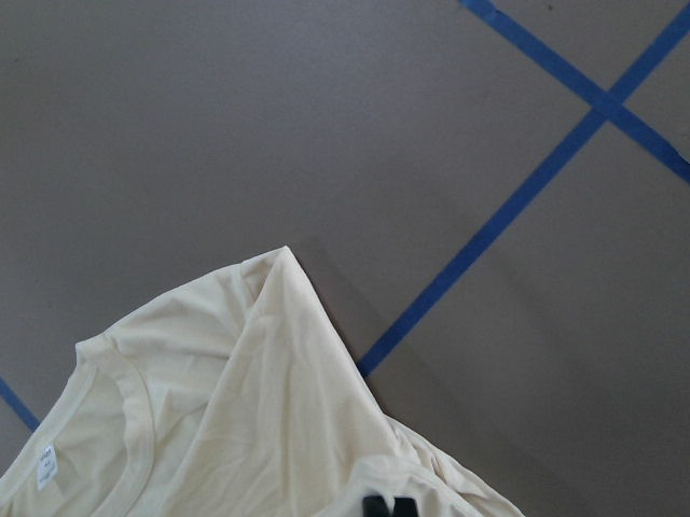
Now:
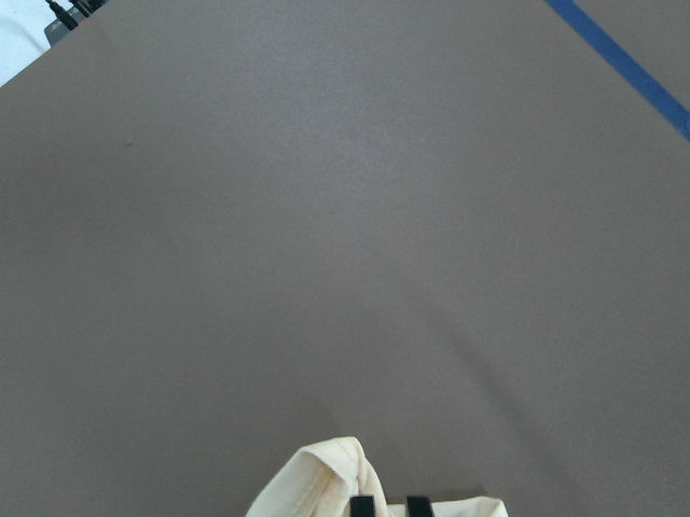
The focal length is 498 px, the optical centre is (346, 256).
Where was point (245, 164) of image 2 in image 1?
[95, 54]
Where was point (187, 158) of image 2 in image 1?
[57, 61]
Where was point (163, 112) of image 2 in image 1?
[34, 29]
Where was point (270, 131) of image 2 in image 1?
[107, 25]
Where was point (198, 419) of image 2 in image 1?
[102, 241]
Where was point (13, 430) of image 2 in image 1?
out of view
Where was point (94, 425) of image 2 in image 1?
[41, 260]
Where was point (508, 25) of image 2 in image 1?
out of view
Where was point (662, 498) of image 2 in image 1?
[400, 227]
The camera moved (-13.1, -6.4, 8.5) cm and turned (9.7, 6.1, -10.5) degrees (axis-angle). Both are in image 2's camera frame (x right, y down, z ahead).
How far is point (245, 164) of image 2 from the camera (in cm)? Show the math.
In image 1: (95, 54)
Lens distortion: small
With the camera's turn undone = (95, 54) rotated by (-9.7, -6.1, 10.5) degrees = (77, 92)
Disparity in x = 77 − 245 = -168 px
Pixels from centre = 77 − 346 = -269 px
Depth = (focal length × move right − pixels from centre × move ahead) ÷ disparity = (498 × (-13.1) − (-269) × 8.5) ÷ (-168) = (-6523.8 − (-2286.5)) ÷ (-168) = -4237.3 ÷ (-168) = 25.2 cm
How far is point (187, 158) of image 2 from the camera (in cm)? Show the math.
In image 1: (57, 61)
Lens distortion: small
With the camera's turn undone = (57, 61) rotated by (-9.7, -6.1, 10.5) degrees = (36, 90)
Disparity in x = 36 − 187 = -151 px
Pixels from centre = 36 − 346 = -310 px
Depth = (focal length × move right − pixels from centre × move ahead) ÷ disparity = (498 × (-13.1) − (-310) × 8.5) ÷ (-151) = (-6523.8 − (-2635)) ÷ (-151) = -3888.8 ÷ (-151) = 25.8 cm
